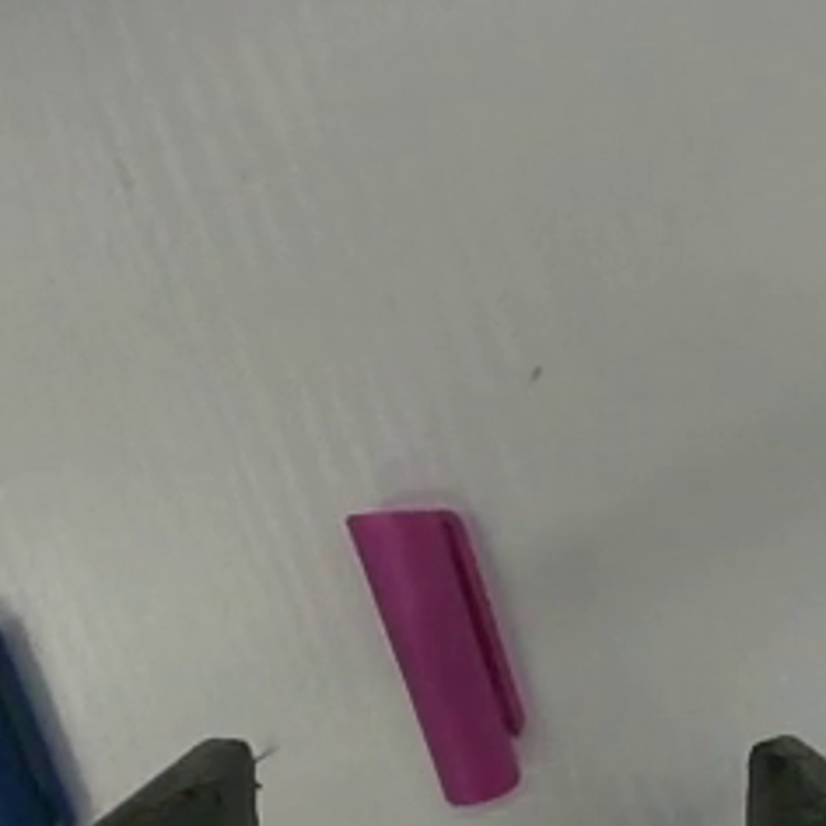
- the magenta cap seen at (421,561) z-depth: 180 millimeters
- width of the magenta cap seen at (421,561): 14 millimeters
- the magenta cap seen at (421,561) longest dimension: 40 millimeters
